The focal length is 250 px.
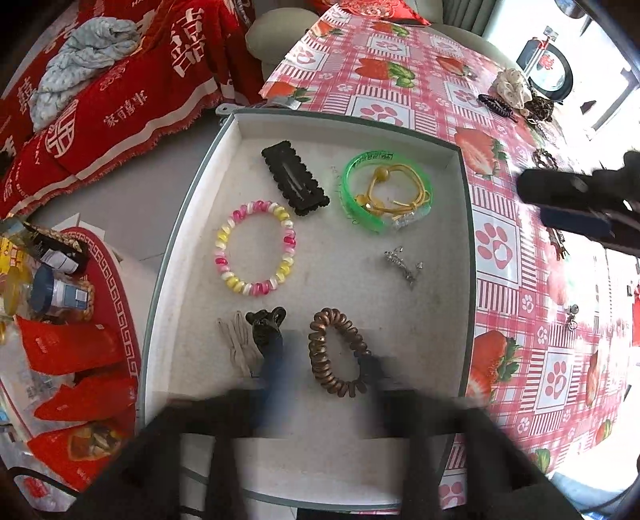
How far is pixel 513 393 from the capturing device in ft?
0.516

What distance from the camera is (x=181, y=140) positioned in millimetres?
828

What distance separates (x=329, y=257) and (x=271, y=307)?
0.054 metres

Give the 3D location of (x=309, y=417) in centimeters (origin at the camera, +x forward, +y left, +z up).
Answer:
(14.9, 0.9, -9.9)

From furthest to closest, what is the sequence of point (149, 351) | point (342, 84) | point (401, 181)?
point (342, 84) → point (401, 181) → point (149, 351)

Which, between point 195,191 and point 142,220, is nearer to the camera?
point 195,191

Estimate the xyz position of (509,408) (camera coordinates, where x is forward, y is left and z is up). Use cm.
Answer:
(15.4, -17.3, -12.5)

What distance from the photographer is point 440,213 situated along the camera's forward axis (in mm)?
188

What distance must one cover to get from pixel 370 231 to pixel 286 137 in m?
0.118

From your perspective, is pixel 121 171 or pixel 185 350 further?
pixel 121 171

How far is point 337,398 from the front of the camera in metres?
0.153

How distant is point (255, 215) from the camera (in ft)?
0.594

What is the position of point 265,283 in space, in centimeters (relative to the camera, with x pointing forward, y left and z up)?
(16.2, 3.8, -0.7)

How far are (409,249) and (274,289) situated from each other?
0.103 metres

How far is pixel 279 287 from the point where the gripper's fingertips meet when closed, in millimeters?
55

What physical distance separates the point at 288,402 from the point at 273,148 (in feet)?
0.666

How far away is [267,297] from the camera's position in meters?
0.167

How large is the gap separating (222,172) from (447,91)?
0.323 metres

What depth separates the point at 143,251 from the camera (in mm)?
735

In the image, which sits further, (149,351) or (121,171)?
(121,171)

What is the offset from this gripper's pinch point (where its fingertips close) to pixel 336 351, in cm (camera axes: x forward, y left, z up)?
(3.0, -0.9, -1.7)

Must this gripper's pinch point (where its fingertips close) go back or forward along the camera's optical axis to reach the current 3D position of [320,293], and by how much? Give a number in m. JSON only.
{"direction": "forward", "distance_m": 0.039}

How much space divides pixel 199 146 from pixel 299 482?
1080 mm

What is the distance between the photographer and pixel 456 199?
0.180 m

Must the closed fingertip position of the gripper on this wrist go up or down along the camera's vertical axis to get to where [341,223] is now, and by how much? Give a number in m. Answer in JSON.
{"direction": "up", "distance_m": 0.072}

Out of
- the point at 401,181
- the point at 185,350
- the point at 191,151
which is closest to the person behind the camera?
the point at 185,350

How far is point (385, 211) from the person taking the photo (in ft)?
0.561
